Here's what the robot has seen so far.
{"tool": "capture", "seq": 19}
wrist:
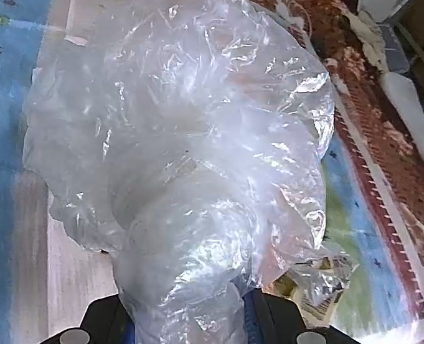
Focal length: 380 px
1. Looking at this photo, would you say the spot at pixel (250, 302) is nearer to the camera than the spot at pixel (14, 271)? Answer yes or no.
Yes.
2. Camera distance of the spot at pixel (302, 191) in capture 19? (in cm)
Approximately 11.6 centimetres.
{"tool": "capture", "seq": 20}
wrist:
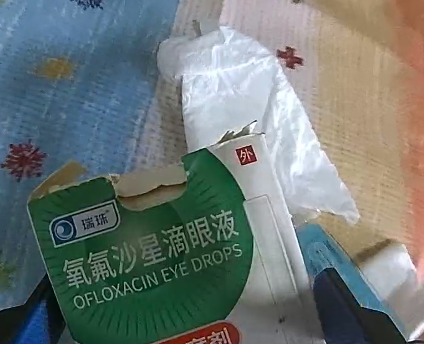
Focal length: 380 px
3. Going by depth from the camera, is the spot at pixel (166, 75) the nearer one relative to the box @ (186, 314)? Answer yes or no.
No.
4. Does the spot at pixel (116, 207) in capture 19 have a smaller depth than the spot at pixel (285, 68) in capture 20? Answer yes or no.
Yes.
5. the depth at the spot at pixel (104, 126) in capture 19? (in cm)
Approximately 10.0 centimetres.
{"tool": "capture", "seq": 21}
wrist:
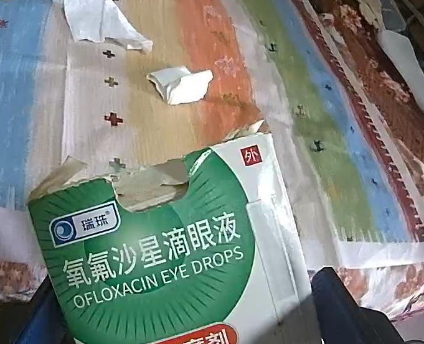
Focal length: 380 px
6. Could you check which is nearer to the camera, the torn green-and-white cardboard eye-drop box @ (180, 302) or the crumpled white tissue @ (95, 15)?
The torn green-and-white cardboard eye-drop box.
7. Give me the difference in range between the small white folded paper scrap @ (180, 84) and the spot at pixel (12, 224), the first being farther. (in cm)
Approximately 16.4 centimetres.
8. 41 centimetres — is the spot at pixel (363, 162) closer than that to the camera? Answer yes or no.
No.
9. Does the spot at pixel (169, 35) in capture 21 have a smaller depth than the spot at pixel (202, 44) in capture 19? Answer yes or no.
No.
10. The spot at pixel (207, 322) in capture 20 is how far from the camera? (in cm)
Approximately 9.7 centimetres.
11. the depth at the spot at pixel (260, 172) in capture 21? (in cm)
Approximately 10.5 centimetres.
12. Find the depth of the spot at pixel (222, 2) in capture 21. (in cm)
Approximately 70.4 centimetres.
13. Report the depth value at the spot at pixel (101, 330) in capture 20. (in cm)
Approximately 9.1 centimetres.
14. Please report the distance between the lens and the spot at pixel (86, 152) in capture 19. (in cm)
Approximately 9.9 centimetres.
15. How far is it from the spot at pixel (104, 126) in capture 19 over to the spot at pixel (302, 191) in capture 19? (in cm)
Approximately 6.2 centimetres.
